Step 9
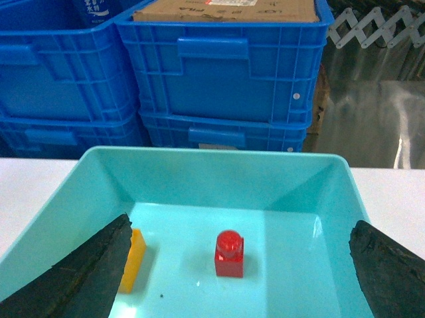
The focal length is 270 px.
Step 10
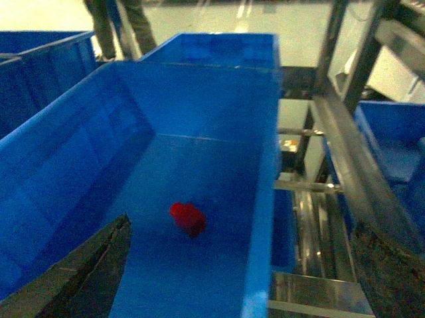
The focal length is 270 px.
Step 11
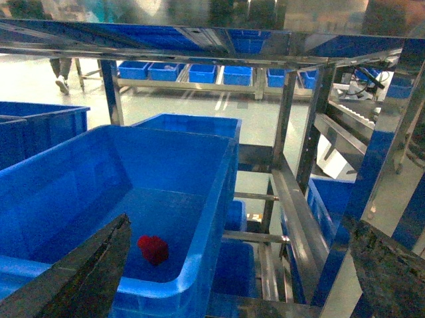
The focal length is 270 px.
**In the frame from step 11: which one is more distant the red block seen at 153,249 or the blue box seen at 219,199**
the red block

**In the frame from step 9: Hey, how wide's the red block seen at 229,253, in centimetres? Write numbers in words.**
three centimetres

